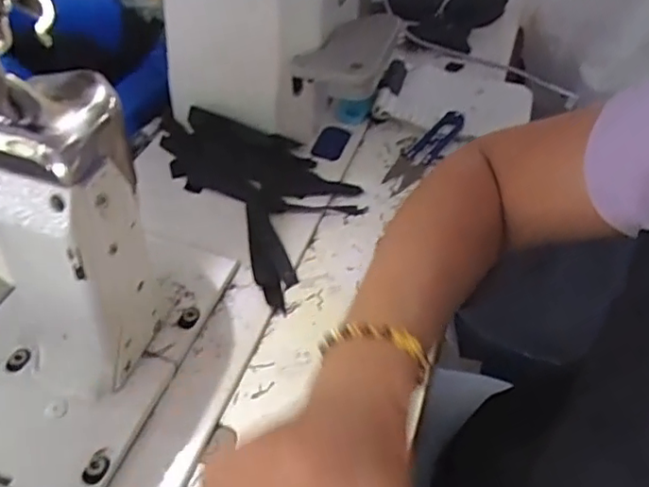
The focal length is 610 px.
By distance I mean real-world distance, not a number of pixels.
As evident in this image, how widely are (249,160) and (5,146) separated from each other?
0.854 ft

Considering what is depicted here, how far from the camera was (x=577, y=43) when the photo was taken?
0.674 metres

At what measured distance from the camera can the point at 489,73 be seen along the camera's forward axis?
0.644m

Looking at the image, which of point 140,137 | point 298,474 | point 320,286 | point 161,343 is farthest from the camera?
point 140,137

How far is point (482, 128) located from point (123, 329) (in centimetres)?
37.5

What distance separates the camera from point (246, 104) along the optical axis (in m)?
0.561

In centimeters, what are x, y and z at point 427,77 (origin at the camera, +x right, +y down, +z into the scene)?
(10.5, -16.9, 62.3)

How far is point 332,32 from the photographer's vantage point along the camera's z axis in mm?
526

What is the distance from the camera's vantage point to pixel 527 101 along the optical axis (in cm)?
59.8

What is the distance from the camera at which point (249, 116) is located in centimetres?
58.5

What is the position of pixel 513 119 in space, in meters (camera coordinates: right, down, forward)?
(0.179, -0.118, 0.581)

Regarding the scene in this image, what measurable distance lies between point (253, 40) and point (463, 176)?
0.198 m

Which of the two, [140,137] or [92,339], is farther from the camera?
[140,137]

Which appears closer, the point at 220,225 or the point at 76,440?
the point at 76,440

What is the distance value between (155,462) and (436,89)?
0.430 m

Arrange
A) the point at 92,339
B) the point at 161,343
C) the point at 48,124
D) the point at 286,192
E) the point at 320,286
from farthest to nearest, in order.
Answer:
the point at 286,192 > the point at 320,286 > the point at 161,343 > the point at 92,339 > the point at 48,124

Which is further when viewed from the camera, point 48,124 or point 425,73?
point 425,73

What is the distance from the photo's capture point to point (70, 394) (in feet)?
1.197

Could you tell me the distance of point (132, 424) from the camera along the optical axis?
1.184 feet

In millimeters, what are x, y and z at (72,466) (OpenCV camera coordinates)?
(-141, 125, 339)

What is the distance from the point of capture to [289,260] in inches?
18.23

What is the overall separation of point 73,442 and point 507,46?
0.590m

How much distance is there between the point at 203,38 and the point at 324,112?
0.179 meters
